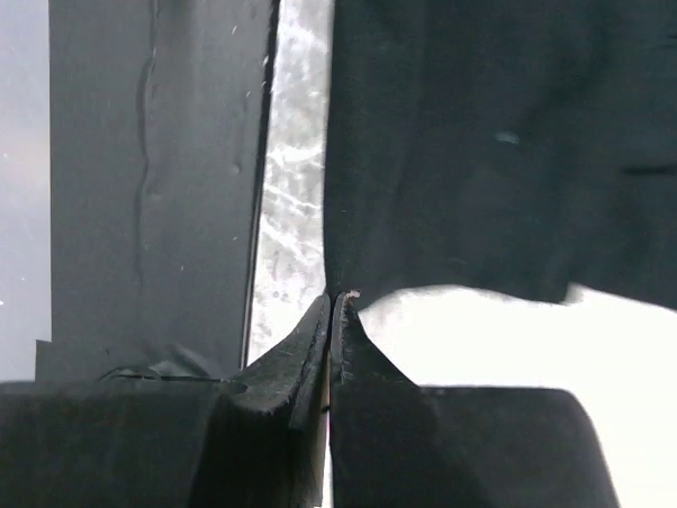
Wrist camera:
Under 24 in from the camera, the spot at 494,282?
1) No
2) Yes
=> 2)
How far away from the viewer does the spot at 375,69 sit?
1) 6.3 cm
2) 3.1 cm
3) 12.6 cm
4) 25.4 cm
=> 4)
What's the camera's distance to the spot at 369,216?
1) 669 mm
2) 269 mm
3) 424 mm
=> 2)
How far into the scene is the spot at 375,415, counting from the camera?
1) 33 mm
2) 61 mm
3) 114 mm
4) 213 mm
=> 1)
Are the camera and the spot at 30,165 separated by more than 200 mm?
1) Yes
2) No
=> 1)
